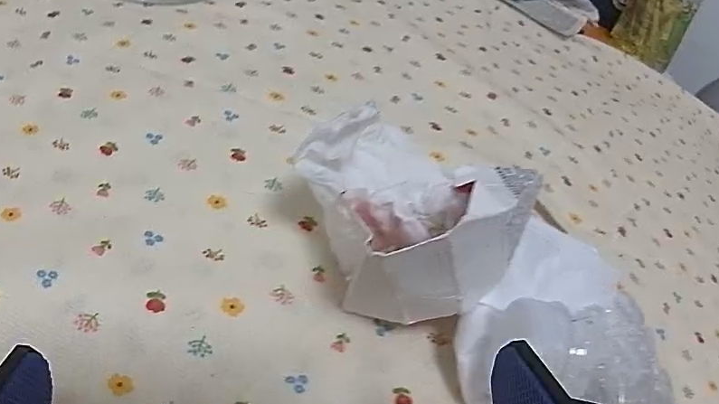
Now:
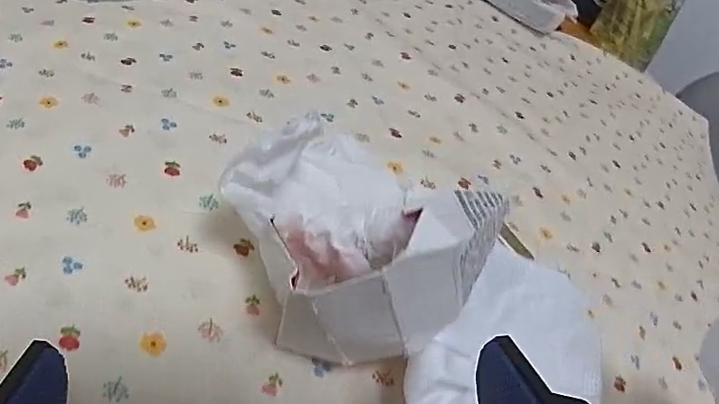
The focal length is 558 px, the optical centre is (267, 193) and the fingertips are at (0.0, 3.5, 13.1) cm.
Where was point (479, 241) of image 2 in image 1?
[522, 210]
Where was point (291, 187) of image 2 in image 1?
[349, 170]
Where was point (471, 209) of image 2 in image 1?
[513, 183]
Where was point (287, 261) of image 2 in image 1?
[356, 228]
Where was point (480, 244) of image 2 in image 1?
[522, 213]
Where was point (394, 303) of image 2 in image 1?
[454, 262]
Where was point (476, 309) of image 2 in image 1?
[516, 276]
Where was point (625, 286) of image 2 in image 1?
[649, 266]
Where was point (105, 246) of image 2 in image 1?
[182, 221]
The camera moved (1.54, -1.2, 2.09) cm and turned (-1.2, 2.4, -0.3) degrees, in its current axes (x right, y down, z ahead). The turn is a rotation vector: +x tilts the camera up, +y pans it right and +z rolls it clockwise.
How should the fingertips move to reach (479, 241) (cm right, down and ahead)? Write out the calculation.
In image 1: (522, 210)
Lens distortion: large, but it has little effect on this depth
Corrected for the turn = (522, 210) rotated by (1.2, -2.4, 0.3) degrees = (494, 199)
Parallax in y = 199 - 241 = -42 px
Pixels from centre = 199 - 193 = 6 px
Depth = (focal length * move down - pixels from centre * move ahead) / parallax = (558 * (-1.2) - 6 * 2.09) / (-42) = (-669.6 - 12.54) / (-42) = -682.14 / (-42) = 16.2 cm
Right of the camera: about 6.5 cm
Down from the camera: about 1.5 cm
From the fingertips = (right, down, depth) - fingertips = (6.5, 1.5, 16.2) - (0.0, 3.5, 13.1) = (6.5, -2.0, 3.1) cm
Between the fingers? no
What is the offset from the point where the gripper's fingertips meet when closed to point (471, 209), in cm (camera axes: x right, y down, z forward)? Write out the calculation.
In image 1: (513, 183)
Lens distortion: large, but it has little effect on this depth
Corrected for the turn = (513, 183) rotated by (1.2, -2.4, 0.3) degrees = (486, 173)
Parallax in y = 173 - 209 = -36 px
Pixels from centre = 173 - 193 = -20 px
Depth = (focal length * move down - pixels from centre * move ahead) / parallax = (558 * (-1.2) - (-20) * 2.09) / (-36) = (-669.6 - (-41.8)) / (-36) = -627.8 / (-36) = 17.4 cm
Right of the camera: about 6.7 cm
Down from the camera: about 0.5 cm
From the fingertips = (right, down, depth) - fingertips = (6.7, 0.5, 17.4) - (0.0, 3.5, 13.1) = (6.7, -3.0, 4.3) cm
Between the fingers? no
